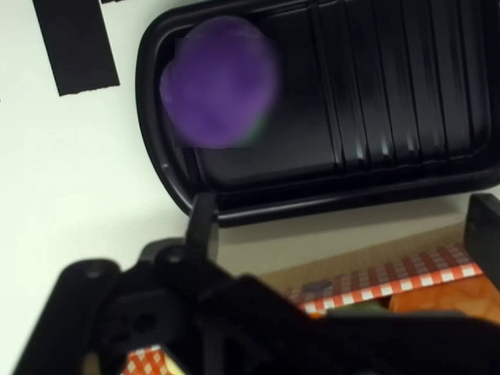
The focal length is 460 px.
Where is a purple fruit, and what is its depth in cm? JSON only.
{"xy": [222, 86], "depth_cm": 26.2}
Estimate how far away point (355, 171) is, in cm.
33.0
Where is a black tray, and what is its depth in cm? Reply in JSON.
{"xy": [399, 80], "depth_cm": 31.1}
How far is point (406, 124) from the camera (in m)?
0.318
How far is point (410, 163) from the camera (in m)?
0.323
